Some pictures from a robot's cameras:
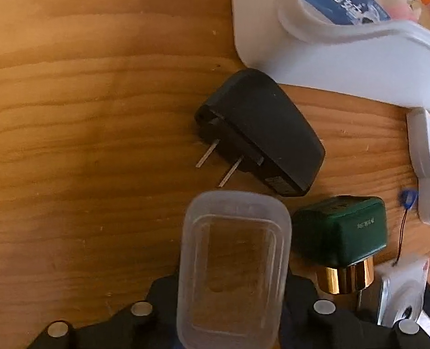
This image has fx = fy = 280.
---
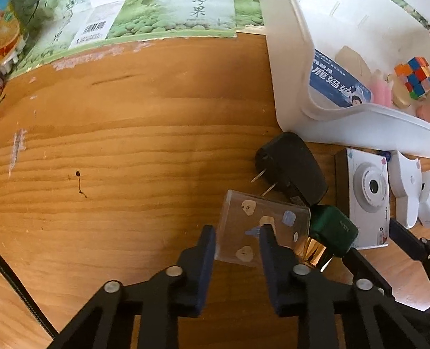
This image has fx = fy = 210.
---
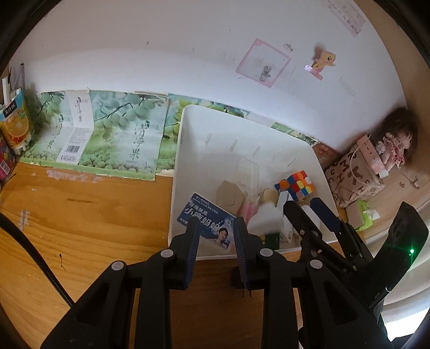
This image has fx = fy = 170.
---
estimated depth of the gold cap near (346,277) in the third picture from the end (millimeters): 116
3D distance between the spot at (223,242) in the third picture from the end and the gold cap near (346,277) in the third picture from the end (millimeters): 62
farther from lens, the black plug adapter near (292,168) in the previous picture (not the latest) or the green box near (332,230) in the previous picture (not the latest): black plug adapter
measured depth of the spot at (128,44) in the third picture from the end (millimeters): 124
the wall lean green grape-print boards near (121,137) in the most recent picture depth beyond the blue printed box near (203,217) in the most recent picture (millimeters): 60
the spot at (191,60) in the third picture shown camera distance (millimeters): 200
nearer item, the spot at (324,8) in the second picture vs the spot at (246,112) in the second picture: spot at (246,112) in the second picture
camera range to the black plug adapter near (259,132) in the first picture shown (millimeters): 113
